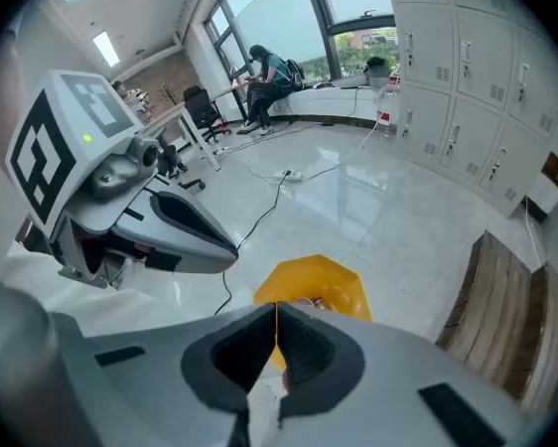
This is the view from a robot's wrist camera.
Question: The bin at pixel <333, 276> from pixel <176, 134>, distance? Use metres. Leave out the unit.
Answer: 4.89

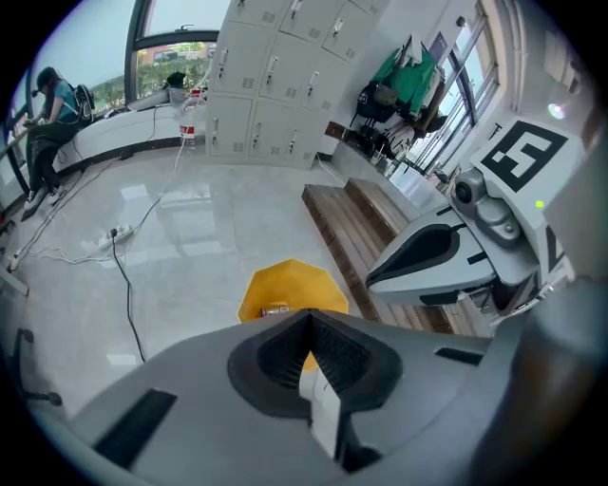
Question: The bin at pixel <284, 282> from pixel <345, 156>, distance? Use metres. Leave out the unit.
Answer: 1.58

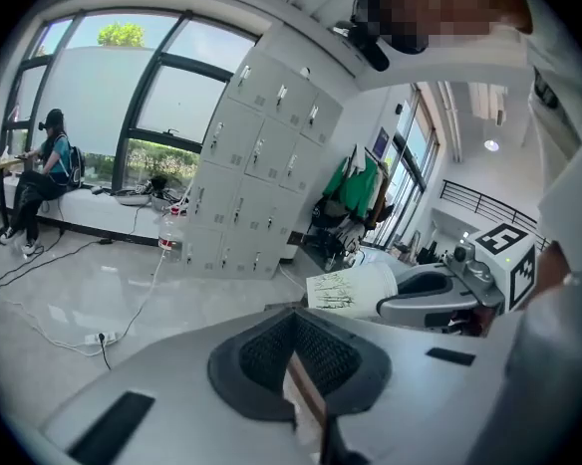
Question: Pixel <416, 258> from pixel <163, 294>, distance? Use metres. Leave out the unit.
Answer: 7.79

